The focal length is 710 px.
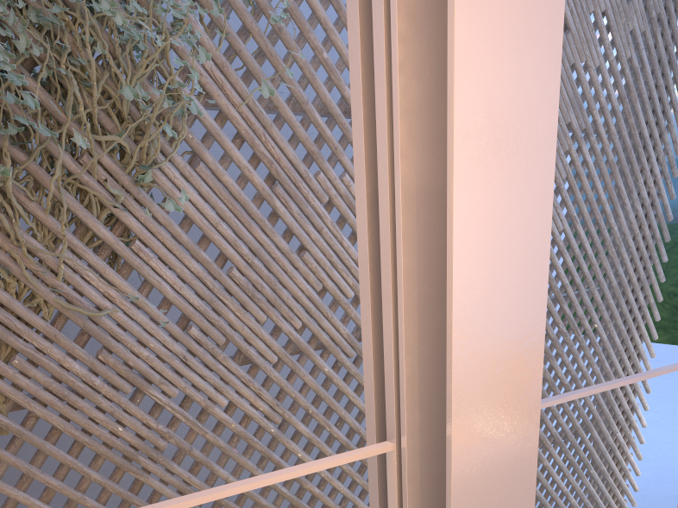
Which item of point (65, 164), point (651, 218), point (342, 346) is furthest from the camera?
point (651, 218)

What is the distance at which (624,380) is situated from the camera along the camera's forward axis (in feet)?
3.69

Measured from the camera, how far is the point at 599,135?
154 inches

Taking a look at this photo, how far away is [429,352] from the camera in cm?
86

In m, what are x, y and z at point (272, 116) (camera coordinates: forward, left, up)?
(4.12, 0.33, 0.63)

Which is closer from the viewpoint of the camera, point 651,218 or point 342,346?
point 342,346

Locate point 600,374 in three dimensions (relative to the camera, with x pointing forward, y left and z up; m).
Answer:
(4.09, -1.49, -0.63)

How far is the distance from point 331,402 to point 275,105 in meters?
0.98

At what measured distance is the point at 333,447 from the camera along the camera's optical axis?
433 centimetres

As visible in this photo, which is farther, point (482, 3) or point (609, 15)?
point (609, 15)

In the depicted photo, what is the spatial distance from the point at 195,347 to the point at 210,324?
9cm

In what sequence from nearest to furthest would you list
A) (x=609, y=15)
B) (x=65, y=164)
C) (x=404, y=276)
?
(x=404, y=276), (x=65, y=164), (x=609, y=15)

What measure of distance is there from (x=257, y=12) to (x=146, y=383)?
118 centimetres

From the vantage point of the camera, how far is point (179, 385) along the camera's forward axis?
2307 mm

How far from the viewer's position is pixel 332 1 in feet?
9.08

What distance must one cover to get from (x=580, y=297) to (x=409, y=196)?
339cm

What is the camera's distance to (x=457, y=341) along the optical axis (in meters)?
0.77

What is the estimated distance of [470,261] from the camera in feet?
2.56

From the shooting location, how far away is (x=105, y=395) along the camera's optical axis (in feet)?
7.04

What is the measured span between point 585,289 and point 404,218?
3.43 metres

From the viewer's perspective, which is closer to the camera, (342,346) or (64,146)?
(64,146)

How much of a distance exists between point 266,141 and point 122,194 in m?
0.56

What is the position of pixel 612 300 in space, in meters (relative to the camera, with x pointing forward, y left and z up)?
(4.10, -1.51, -0.23)
